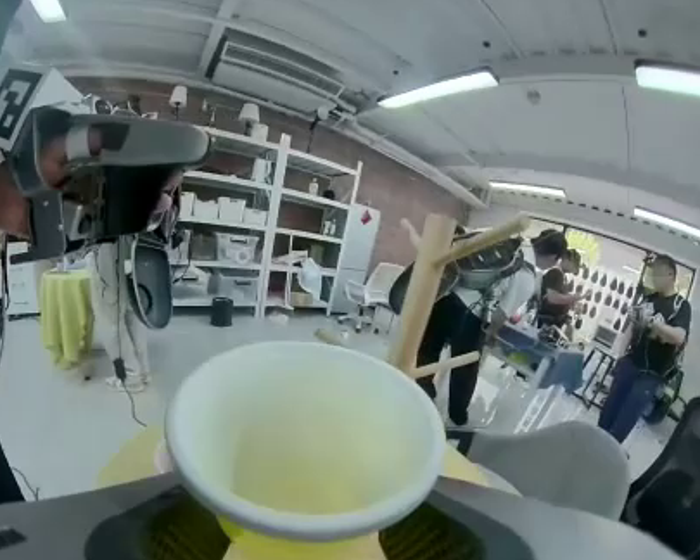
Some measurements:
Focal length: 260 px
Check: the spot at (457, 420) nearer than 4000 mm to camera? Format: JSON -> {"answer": true}
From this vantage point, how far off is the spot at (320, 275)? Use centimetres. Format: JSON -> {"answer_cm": 344.7}
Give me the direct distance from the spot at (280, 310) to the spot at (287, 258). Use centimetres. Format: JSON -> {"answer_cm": 67.6}
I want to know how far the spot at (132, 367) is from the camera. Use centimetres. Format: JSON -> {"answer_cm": 123.6}
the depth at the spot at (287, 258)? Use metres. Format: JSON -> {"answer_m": 3.257}
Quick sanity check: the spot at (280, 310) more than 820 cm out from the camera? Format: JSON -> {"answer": false}
